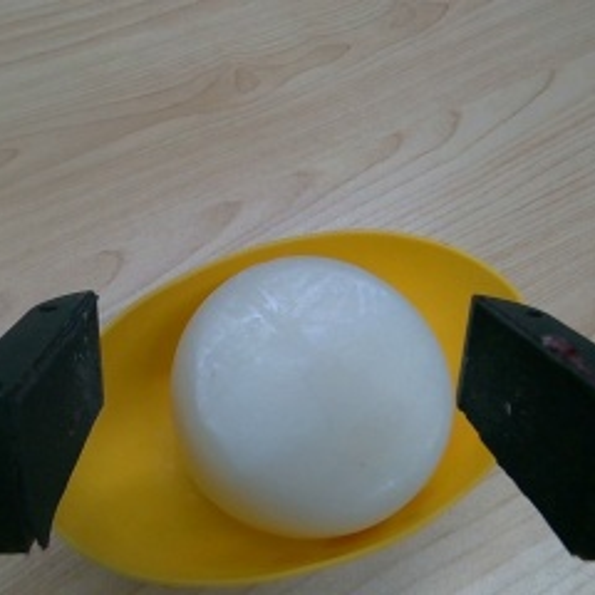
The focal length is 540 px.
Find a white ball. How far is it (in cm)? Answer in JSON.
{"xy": [313, 402], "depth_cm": 11.4}
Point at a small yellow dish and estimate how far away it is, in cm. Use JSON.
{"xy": [137, 519], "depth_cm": 12.4}
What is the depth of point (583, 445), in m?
0.071
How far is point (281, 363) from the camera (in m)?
0.118
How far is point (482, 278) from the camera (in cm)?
14.5
